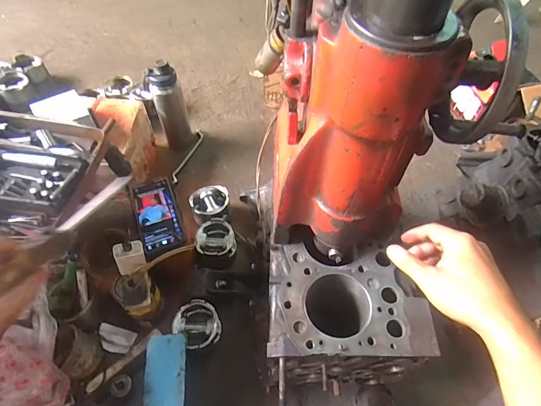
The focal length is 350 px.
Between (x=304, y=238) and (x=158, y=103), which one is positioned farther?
(x=158, y=103)

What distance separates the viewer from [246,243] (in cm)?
88.1

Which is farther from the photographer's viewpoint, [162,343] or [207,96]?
[207,96]

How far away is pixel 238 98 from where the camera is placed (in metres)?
1.22

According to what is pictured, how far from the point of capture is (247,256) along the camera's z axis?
2.873ft

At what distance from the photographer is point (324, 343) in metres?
0.48

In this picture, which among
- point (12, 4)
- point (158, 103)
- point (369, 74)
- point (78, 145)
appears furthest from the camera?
point (12, 4)

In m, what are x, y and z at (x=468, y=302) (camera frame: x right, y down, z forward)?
(0.186, 0.093, 0.323)

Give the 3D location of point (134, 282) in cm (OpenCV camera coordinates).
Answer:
(-23.0, 13.6, 61.6)

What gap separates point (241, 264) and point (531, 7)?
1.77 metres

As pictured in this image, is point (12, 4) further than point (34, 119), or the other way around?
point (12, 4)

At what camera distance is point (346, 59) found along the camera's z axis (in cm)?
28.9

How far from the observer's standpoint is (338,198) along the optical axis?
0.42 meters

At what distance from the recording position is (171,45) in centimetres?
138.3

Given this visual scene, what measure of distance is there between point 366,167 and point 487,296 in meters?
0.17

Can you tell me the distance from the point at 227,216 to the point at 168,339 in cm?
30.2

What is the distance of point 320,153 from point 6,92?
113.9cm

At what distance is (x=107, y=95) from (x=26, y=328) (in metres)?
0.70

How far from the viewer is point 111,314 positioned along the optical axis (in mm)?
780

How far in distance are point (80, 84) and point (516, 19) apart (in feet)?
4.22

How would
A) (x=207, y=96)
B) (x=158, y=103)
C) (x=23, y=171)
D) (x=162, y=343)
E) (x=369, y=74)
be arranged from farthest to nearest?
(x=207, y=96) > (x=158, y=103) > (x=162, y=343) > (x=23, y=171) > (x=369, y=74)

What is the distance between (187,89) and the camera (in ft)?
4.02

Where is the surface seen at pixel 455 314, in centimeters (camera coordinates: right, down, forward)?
(17.7, 10.7, 33.0)
